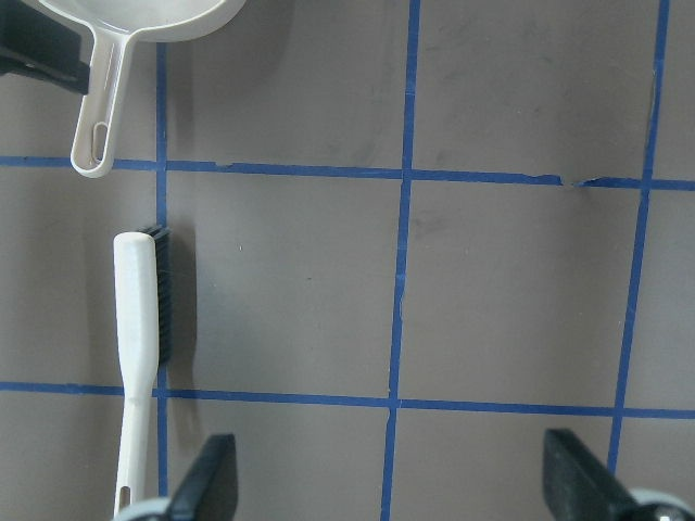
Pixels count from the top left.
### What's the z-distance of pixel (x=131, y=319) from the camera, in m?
0.466 meters.

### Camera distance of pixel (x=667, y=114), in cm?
48.7 centimeters.

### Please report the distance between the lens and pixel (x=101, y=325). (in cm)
52.6 centimeters.

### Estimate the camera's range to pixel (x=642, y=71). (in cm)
48.2 centimeters.

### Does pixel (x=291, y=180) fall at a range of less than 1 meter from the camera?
Yes.

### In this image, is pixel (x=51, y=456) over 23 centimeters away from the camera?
Yes.

